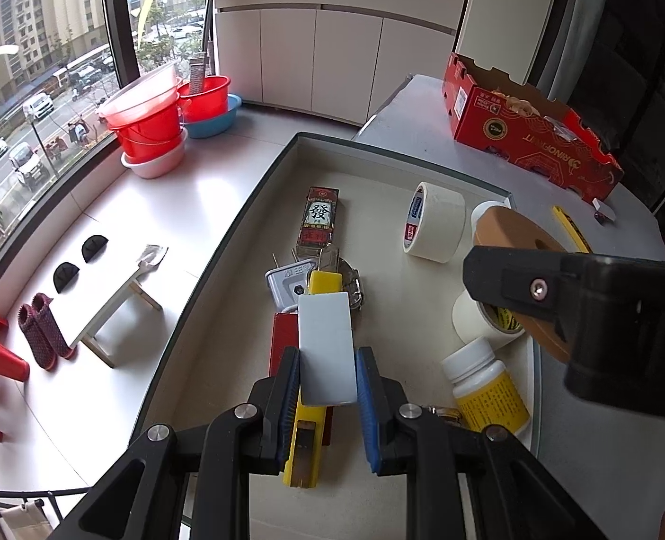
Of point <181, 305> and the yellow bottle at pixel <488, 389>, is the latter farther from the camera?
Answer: nope
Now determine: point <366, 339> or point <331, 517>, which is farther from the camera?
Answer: point <366, 339>
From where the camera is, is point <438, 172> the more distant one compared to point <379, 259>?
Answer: yep
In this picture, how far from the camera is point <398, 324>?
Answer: ~17.9 centimetres
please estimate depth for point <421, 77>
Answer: ~50.5 centimetres
